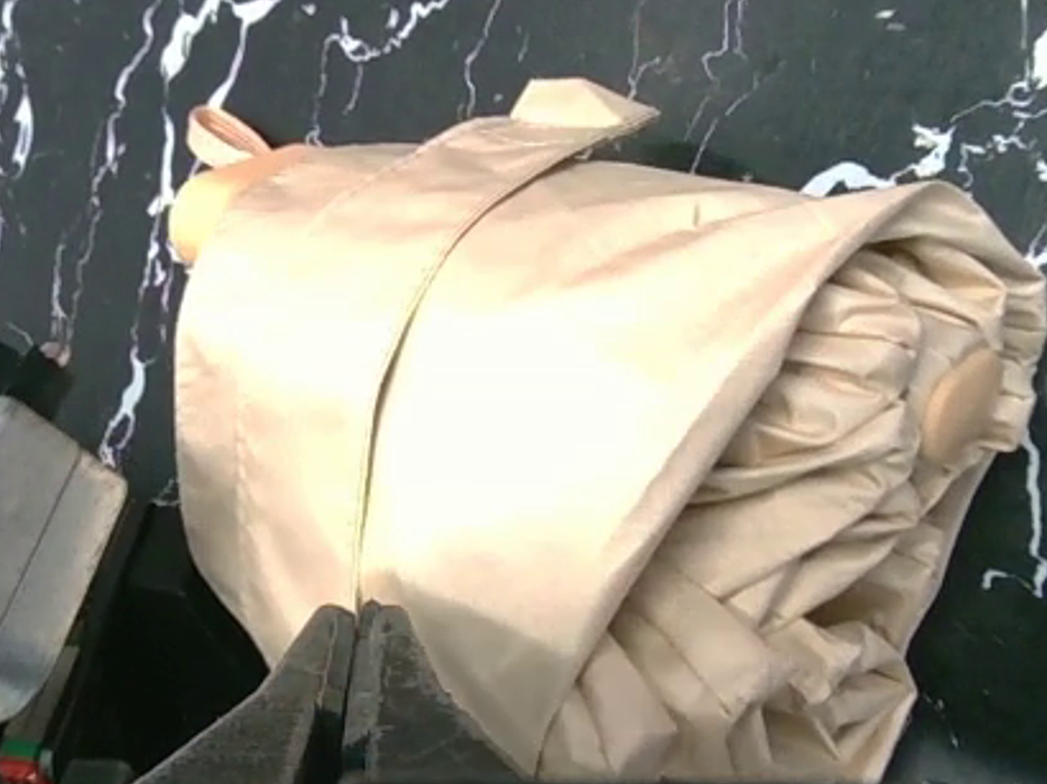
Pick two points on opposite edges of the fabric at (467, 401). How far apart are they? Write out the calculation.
True size ≈ 13.3 cm
Opposite edges: (181, 319), (952, 541)
Apparent size = √((952 - 181)² + (541 - 319)²) = 802 px
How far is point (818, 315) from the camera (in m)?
0.150
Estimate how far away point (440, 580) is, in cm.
15.2
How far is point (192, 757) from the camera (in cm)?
9.2
